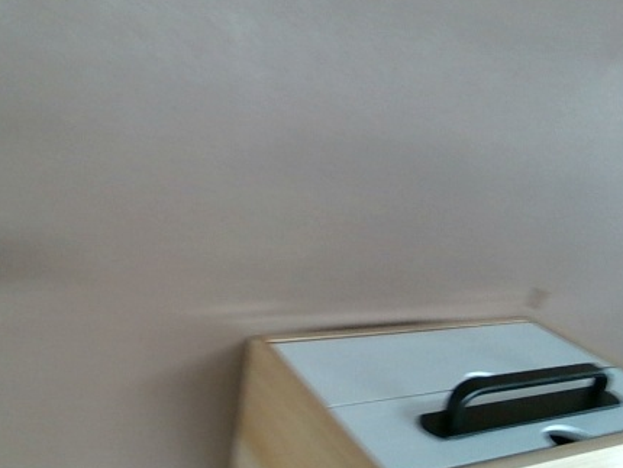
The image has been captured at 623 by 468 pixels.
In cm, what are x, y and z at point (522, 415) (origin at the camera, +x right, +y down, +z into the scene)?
(15.4, 13.3, 41.8)

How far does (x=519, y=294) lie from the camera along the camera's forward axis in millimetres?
635

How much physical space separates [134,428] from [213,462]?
94 mm

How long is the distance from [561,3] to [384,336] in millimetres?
334

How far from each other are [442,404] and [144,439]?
0.25 metres

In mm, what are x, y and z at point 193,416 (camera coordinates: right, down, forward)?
(-104, 162, 480)

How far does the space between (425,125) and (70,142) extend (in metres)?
0.29

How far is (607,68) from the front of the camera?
23.02 inches

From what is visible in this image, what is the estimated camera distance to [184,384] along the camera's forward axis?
1.528 ft

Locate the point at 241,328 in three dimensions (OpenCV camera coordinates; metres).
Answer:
(-0.061, 0.081, 0.475)

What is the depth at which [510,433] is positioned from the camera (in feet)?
1.32

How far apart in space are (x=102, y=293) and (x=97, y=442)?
136 millimetres

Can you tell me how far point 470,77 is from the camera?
1.669ft

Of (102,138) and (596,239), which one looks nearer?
(102,138)

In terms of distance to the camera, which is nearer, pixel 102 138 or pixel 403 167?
pixel 102 138

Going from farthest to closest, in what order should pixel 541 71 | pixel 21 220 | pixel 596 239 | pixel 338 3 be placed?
pixel 596 239 → pixel 541 71 → pixel 338 3 → pixel 21 220

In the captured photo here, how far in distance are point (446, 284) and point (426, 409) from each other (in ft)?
0.61

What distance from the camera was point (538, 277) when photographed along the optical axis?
0.64 metres

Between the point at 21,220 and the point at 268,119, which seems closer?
the point at 21,220

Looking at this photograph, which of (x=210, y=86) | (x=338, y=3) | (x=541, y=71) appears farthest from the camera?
(x=541, y=71)

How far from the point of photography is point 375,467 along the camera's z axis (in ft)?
1.11

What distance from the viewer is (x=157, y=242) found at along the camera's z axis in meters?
0.41

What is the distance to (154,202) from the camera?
40.5cm
